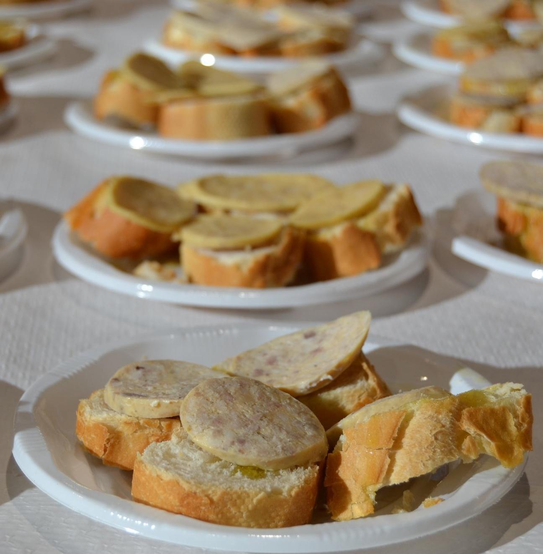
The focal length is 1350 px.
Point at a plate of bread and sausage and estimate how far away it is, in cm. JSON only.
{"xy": [273, 439], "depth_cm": 44.7}
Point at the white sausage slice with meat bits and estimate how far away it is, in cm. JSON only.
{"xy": [304, 356], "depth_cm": 51.6}
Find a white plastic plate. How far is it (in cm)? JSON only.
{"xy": [235, 295], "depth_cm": 60.6}
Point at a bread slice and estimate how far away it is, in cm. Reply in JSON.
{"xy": [426, 442], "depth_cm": 44.8}
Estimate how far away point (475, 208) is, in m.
0.74
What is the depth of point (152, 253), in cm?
67.2
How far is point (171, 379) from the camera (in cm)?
48.8
